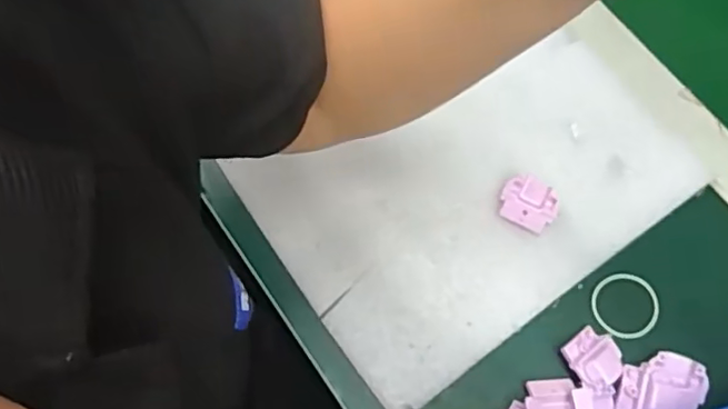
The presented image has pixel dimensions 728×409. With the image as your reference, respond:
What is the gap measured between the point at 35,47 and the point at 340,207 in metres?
0.263

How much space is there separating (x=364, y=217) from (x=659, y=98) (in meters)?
0.232

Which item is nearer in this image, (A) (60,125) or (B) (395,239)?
(A) (60,125)

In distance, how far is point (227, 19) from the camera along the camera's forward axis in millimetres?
280

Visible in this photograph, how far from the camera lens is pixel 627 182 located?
0.451 meters

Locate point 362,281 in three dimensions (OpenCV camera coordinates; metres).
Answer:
(0.000, 0.052, 0.436)

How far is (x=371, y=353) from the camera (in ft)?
1.374

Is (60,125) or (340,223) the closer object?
(60,125)

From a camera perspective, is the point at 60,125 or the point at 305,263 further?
the point at 305,263

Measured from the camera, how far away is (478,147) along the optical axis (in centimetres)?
45.4

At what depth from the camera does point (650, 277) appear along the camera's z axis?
434 mm

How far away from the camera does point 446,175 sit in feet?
1.488

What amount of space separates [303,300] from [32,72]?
0.843ft

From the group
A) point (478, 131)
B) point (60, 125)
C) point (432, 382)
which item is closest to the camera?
point (60, 125)

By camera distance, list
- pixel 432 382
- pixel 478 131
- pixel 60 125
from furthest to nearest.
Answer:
pixel 478 131, pixel 432 382, pixel 60 125

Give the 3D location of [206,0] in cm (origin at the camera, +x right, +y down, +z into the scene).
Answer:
(-6.4, -8.3, 27.3)

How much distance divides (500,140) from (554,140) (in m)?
0.038

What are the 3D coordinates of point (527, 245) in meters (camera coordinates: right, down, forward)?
(0.111, 0.028, 0.439)

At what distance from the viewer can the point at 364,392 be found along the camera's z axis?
414 millimetres

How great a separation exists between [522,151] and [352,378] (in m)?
0.192

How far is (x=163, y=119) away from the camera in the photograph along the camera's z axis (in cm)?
26.3

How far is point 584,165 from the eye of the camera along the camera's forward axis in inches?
17.88

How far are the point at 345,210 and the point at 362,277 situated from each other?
0.158ft
